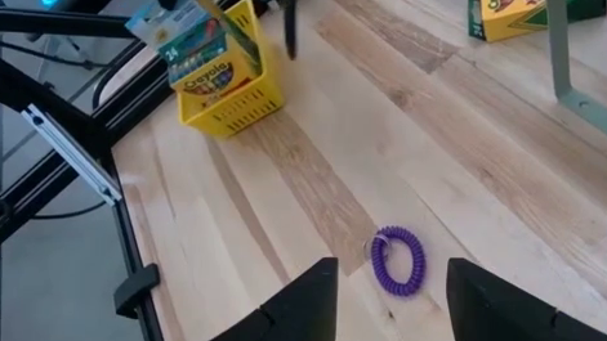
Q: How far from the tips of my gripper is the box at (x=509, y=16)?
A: roughly 13.4 in
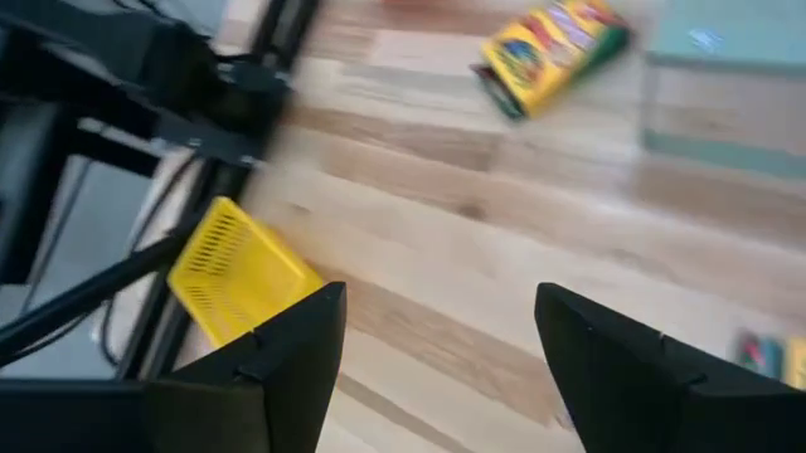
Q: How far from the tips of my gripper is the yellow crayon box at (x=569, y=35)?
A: roughly 12.3 in
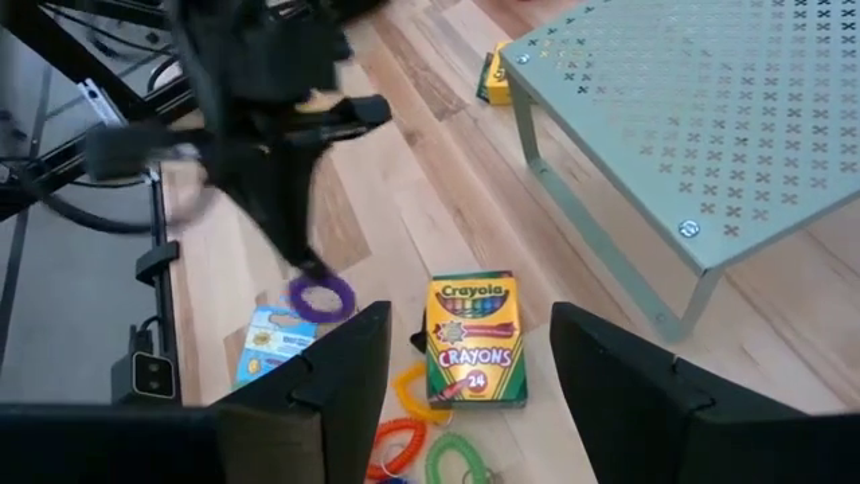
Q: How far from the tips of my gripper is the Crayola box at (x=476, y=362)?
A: roughly 8.9 in
